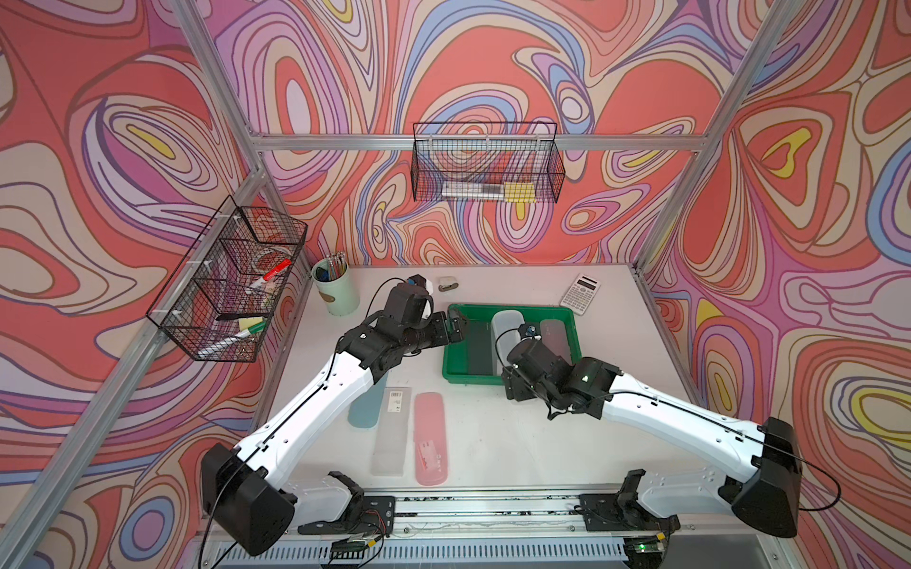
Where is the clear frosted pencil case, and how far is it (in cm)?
(390, 448), 84.3 cm
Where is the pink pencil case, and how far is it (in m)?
(430, 408), 0.906 m
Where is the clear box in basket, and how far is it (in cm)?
(465, 190), 83.3 cm
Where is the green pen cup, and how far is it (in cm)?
(334, 282), 98.5 cm
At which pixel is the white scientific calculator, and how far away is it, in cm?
(578, 299), 111.9 cm
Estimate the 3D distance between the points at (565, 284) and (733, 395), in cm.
53.1
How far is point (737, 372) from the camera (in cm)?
83.9
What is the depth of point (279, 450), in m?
0.416
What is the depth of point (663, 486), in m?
0.599
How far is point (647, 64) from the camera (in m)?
0.800
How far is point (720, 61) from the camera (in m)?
0.792
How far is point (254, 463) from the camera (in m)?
0.405
